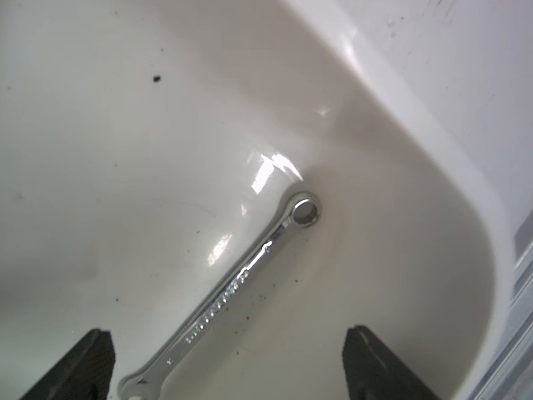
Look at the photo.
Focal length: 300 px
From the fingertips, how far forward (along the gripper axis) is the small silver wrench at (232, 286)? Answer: 3.3 cm
